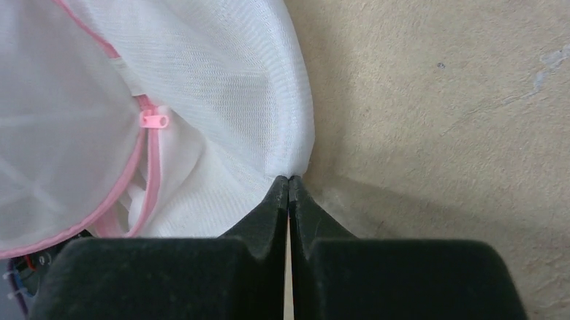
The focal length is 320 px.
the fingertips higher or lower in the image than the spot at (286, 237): higher
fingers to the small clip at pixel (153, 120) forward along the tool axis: 1.8 in
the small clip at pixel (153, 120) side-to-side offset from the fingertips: 3.1 in to the left
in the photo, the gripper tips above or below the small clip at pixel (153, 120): below
